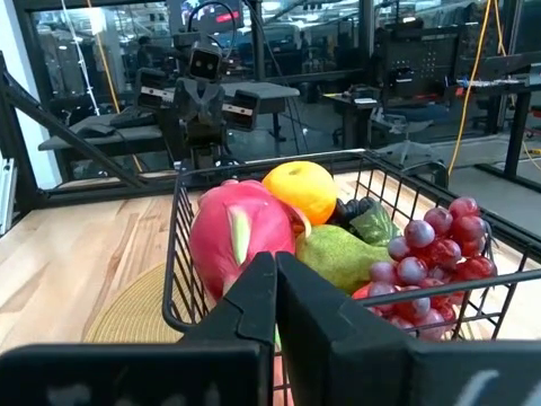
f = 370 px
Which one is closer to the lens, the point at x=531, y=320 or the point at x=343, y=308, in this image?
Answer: The point at x=343, y=308
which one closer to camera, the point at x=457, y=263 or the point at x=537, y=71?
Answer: The point at x=457, y=263
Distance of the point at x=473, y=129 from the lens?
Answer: 453.4 cm
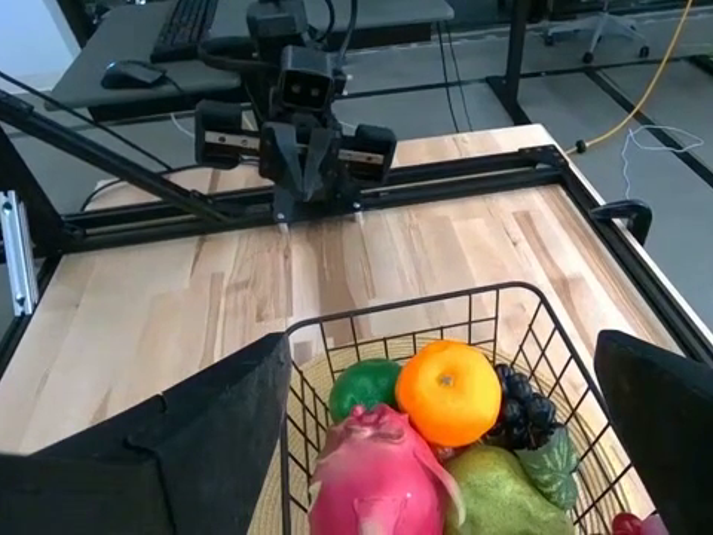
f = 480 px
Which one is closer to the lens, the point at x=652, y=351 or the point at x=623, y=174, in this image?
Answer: The point at x=652, y=351
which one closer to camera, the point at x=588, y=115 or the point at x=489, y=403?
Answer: The point at x=489, y=403
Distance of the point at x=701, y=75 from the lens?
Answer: 287.1 cm
